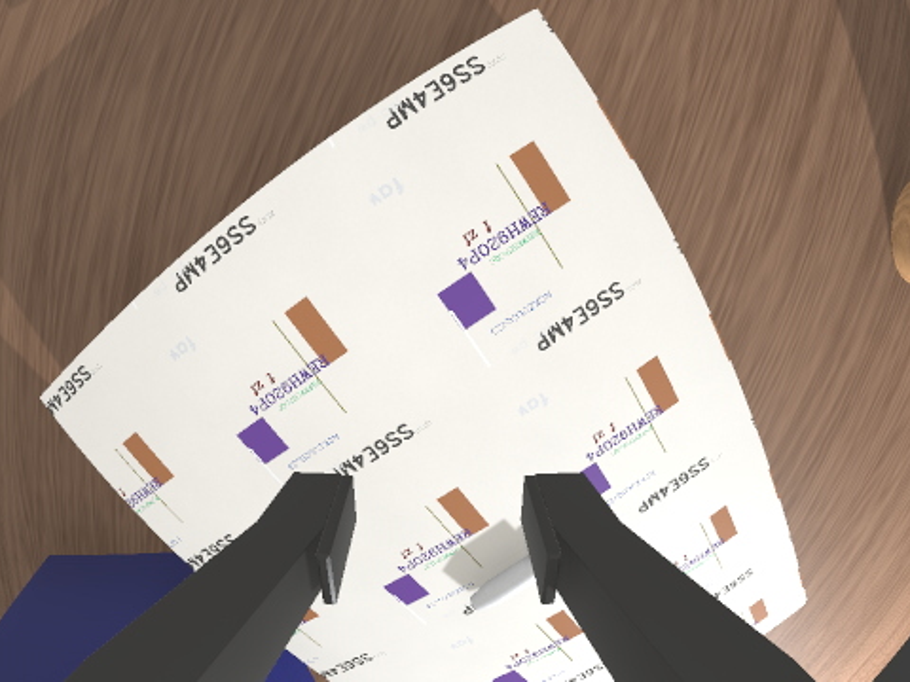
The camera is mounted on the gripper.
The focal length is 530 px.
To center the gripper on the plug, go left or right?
right

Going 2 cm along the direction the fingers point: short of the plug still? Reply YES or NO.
YES

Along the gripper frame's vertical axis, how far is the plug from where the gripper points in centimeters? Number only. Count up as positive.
-4.8

